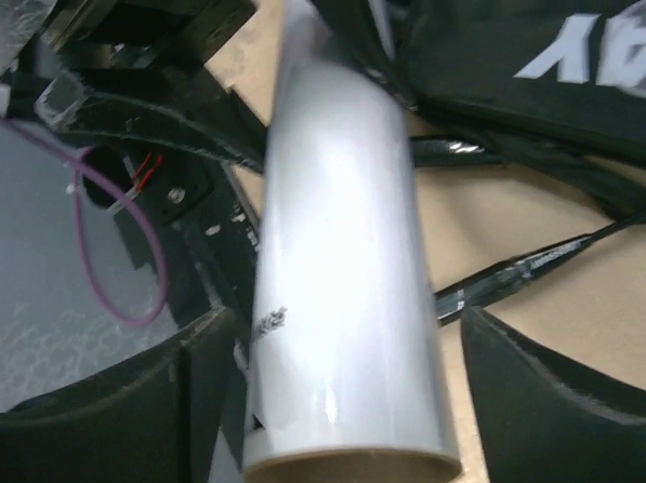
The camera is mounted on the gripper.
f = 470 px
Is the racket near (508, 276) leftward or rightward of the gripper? Right, that's it.
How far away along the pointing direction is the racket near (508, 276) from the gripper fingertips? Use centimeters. 11.1 cm more.
